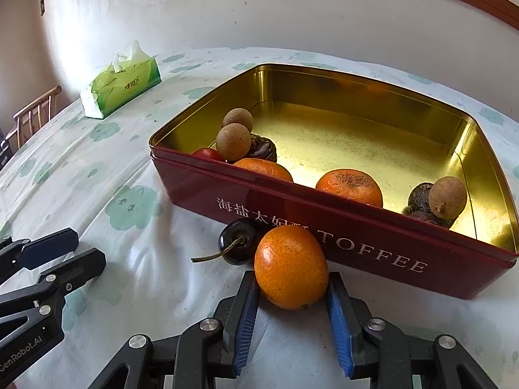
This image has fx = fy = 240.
Does the cloth at [145, 295] appear to the left or to the right of the small orange at [289, 263] in the frame?
left
Does the small orange at [289, 263] come in narrower than 2 cm? True or false?
false
